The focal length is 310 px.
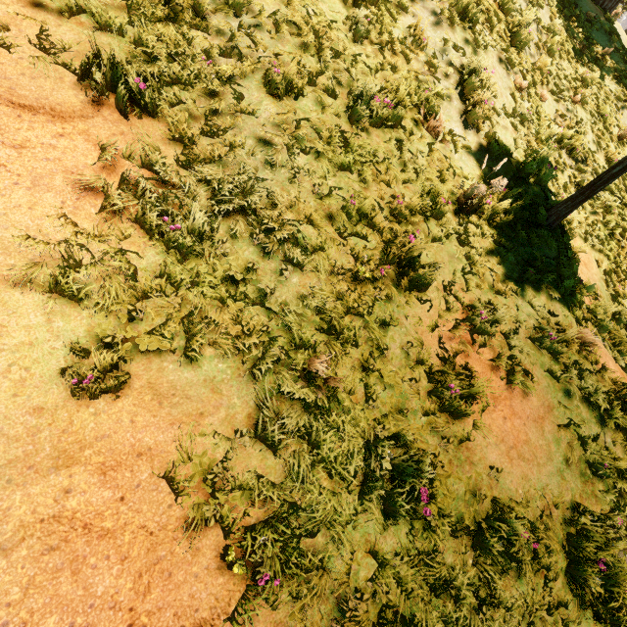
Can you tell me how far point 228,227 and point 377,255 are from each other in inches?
64.3

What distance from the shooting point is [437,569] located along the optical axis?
2654 mm

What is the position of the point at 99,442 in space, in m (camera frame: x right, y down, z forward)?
(-1.47, 0.88, 2.15)

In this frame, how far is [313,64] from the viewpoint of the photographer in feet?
13.1

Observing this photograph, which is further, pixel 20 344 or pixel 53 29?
pixel 53 29

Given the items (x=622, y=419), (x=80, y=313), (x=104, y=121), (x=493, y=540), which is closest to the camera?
(x=80, y=313)

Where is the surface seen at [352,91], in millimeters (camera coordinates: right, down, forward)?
(503, -2884, 4074)

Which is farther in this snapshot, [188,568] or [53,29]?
[53,29]

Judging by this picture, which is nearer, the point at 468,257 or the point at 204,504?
the point at 204,504

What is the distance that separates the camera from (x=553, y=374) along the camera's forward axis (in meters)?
4.00

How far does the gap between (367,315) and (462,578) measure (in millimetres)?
2373

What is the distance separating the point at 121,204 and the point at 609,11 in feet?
70.2

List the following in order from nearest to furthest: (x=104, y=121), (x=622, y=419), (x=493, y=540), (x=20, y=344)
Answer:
(x=20, y=344) < (x=493, y=540) < (x=104, y=121) < (x=622, y=419)

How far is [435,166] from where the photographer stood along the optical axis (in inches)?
189

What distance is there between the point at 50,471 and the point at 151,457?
1.86 feet

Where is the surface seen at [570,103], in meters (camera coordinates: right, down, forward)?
(7.37, -6.02, 8.98)

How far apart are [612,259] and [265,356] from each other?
10.3 meters

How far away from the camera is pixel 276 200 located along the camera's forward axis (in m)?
3.08

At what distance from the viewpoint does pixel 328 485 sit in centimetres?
258

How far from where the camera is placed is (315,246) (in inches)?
122

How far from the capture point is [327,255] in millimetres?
3201

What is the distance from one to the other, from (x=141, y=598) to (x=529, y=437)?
12.8ft

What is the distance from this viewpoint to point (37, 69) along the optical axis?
9.16ft
